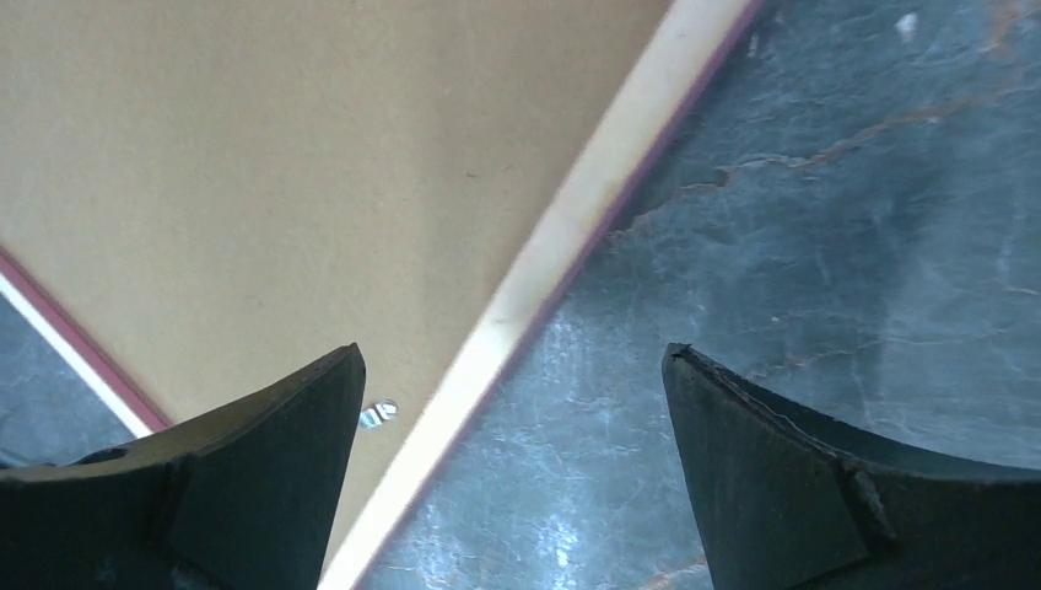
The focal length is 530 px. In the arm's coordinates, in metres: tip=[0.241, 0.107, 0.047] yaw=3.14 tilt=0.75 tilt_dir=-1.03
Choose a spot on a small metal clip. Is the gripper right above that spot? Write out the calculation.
Small metal clip: at (381, 412)
Spot straight below the gripper: (564, 318)
Error right in the image ≈ -0.086 m
Error up in the image ≈ -0.056 m
Image right, in the arm's axes = (cos(yaw), sin(yaw)) = (cos(3.14), sin(3.14)) = (-1.000, 0.002)
Image up, in the arm's axes = (-sin(yaw), cos(yaw)) = (-0.002, -1.000)
Move = error right × image right + error up × image up = -0.086 × (-1.000, 0.002) + (-0.056) × (-0.002, -1.000) = (0.086, 0.056) m
Goal = tip + move = (0.241, 0.107) + (0.086, 0.056) = (0.327, 0.163) m
Distance to move = √(0.086² + 0.056²) = 0.103 m
Lined up (within 0.02 m)? 0.103 ≥ 0.02, so no
